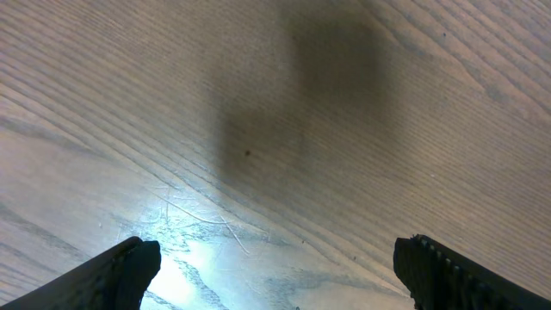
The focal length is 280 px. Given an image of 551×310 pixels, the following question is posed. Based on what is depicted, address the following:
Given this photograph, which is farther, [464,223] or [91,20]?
[464,223]

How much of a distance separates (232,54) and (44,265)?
0.20 m

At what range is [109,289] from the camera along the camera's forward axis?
7.6 centimetres

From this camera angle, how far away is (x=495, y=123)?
0.766 feet

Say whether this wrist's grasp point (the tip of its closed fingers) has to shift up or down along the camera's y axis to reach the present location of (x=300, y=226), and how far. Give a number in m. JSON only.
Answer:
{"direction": "down", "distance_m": 0.020}

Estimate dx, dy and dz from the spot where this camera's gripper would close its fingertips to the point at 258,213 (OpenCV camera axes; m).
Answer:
(-0.013, 0.009, 0.112)

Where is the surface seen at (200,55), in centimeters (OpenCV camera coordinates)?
(-5.7, -7.3, 20.3)

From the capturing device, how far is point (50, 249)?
7.47 inches

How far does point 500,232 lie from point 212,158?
9.67 inches

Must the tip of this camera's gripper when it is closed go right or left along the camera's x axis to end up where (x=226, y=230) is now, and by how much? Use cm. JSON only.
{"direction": "left", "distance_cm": 3.7}

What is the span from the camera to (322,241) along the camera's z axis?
214mm

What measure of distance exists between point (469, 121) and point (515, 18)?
3.90 inches

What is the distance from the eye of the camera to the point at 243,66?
20.7 cm

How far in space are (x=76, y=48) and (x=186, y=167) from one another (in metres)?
0.11

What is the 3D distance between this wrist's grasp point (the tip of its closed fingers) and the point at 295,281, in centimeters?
13.2

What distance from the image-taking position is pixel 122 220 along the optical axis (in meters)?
0.20

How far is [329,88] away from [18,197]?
231 millimetres

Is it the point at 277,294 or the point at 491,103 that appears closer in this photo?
the point at 277,294

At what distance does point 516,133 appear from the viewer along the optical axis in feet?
0.77

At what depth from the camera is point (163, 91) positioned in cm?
19.9

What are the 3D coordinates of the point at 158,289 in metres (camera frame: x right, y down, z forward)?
(-0.085, 0.096, 0.199)

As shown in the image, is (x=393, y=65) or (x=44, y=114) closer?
(x=44, y=114)

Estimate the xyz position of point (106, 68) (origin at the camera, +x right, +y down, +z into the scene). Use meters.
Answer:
(-0.121, -0.061, 0.195)

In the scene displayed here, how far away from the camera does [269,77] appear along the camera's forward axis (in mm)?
209

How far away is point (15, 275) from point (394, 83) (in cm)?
30.6
